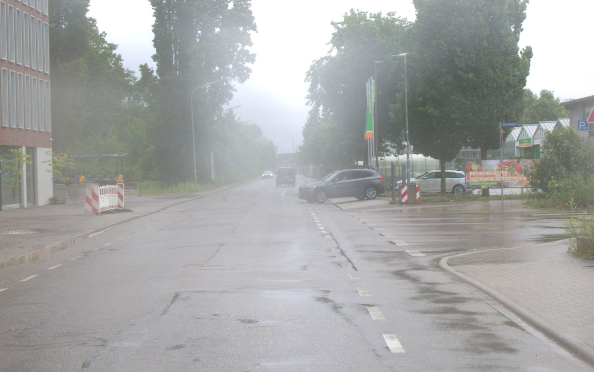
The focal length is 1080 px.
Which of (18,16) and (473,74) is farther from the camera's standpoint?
(18,16)

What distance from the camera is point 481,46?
153ft

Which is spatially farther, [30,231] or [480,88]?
[480,88]

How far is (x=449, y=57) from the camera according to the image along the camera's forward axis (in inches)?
1838

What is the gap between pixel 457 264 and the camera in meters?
19.2

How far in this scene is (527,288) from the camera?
1443 centimetres

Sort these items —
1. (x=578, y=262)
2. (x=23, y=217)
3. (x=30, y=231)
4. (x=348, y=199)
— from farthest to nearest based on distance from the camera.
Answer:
(x=348, y=199) → (x=23, y=217) → (x=30, y=231) → (x=578, y=262)

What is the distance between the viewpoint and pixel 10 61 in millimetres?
54344

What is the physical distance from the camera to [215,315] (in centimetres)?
1209

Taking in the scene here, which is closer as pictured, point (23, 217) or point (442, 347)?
point (442, 347)

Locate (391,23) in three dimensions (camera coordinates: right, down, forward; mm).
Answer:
(6299, -10810, 72291)

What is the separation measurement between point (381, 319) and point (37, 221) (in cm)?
2954

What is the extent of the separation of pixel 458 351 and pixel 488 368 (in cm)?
105

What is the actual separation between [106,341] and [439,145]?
50.2m

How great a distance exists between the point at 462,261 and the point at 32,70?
42.4m

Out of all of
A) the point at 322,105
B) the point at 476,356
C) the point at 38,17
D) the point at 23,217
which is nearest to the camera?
the point at 476,356

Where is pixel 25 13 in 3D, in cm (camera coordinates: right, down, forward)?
(-1437, -903, 5707)

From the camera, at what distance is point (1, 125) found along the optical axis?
5287cm

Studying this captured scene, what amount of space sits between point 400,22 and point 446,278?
57.9 metres

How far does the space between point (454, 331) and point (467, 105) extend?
36865 mm

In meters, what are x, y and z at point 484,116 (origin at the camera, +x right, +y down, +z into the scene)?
(8.10, -2.97, 46.61)

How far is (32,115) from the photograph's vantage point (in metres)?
58.2

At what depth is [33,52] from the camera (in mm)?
58414
